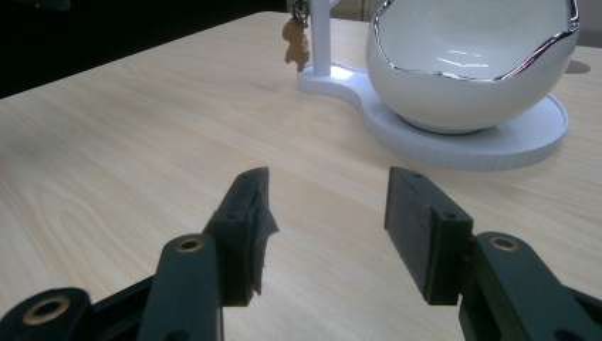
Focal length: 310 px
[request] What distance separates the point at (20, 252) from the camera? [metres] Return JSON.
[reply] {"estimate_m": 0.196}
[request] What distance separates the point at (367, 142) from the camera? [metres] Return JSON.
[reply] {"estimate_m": 0.262}
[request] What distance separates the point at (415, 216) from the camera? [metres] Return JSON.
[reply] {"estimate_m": 0.083}
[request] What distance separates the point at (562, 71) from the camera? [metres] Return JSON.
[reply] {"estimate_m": 0.195}
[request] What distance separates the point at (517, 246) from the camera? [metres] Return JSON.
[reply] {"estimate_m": 0.065}
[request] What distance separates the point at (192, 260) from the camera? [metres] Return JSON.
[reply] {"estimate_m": 0.062}
